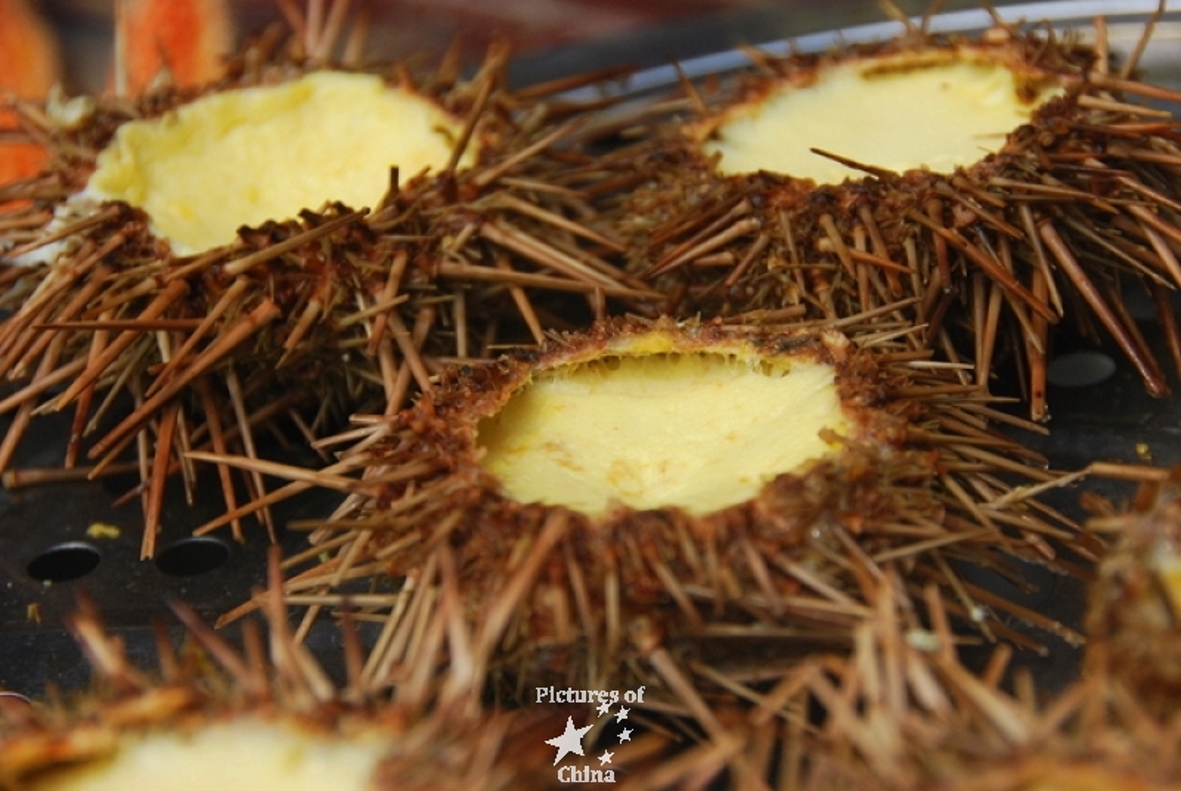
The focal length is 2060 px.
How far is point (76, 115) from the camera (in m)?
0.324
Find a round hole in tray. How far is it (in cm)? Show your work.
Location: (192, 557)
Opposite edges: (157, 562), (229, 551)
Span in the image = √((229 - 157)² + (562 - 551)²) = 73 px
Physical span ≈ 1.1 cm
Depth = focal length · physical span / span in the image = 2060 · 1.1 / 73 = 31.0 cm
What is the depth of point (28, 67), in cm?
43.8
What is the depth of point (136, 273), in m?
0.292
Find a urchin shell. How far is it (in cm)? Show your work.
Location: (670, 551)
Opposite edges: (293, 568), (1054, 480)
Span in the image = √((1054 - 293)² + (568 - 480)²) = 766 px
Physical span ≈ 8.9 cm
Depth = focal length · physical span / span in the image = 2060 · 8.9 / 766 = 23.9 cm
